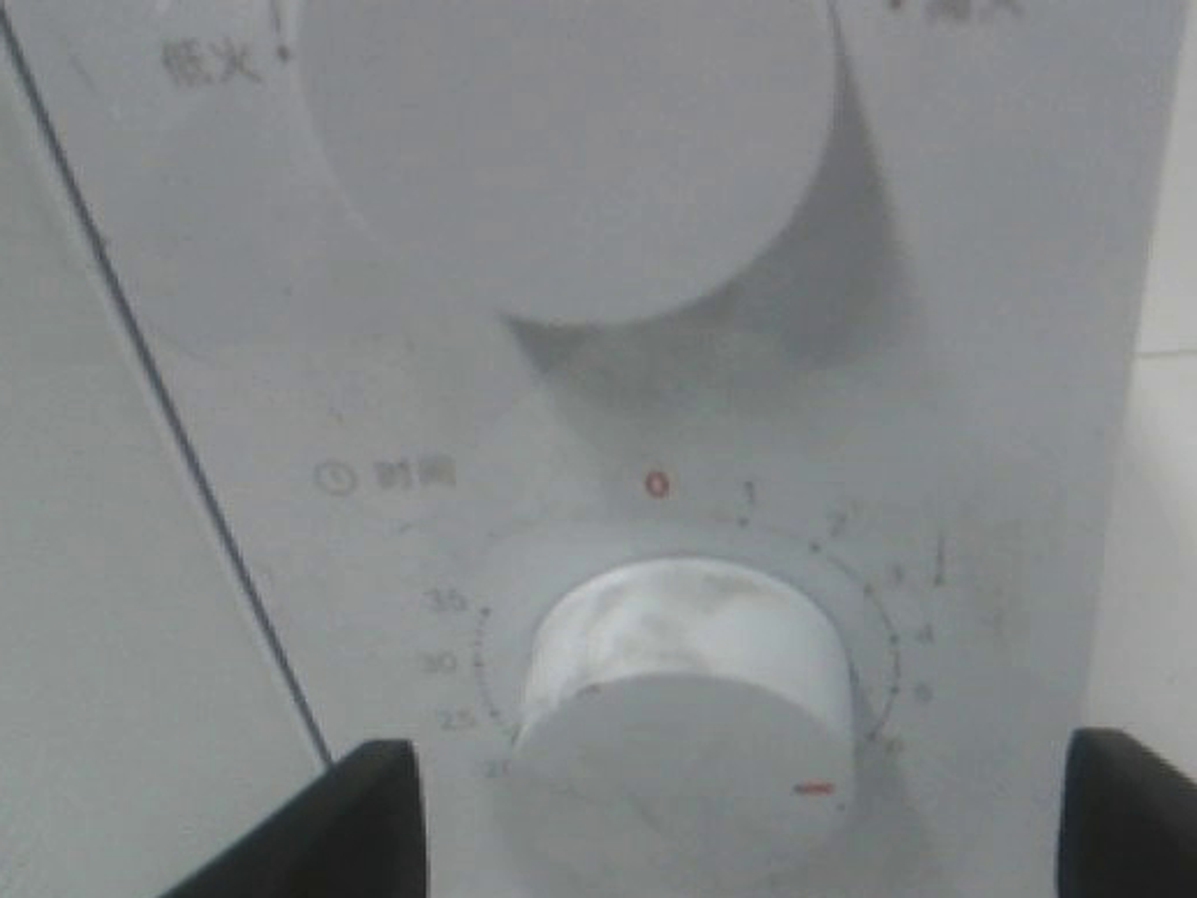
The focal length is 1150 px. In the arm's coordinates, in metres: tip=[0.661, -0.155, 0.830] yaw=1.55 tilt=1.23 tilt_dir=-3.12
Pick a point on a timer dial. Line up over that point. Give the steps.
Timer dial: pixel (691, 730)
Where the gripper would land: (737, 813)
Error right in the image: about -0.004 m
Error up in the image: about 0.002 m
Image right, in the arm's axes = (cos(yaw), sin(yaw)) = (cos(1.55), sin(1.55)) = (0.021, 1.000)
Image up, in the arm's axes = (-sin(yaw), cos(yaw)) = (-1.000, 0.021)
Move = error right * image right + error up * image up = -0.004 * (0.021, 1.000) + 0.002 * (-1.000, 0.021) = (-0.002, -0.004) m
New position = tip + move = (0.661, -0.155) + (-0.002, -0.004) = (0.659, -0.159) m
Length of the move = sqrt((-0.002)^2 + (-0.004)^2) = 0.004 m
Already lined up (within 0.02 m)? 0.004 < 0.02, so yes
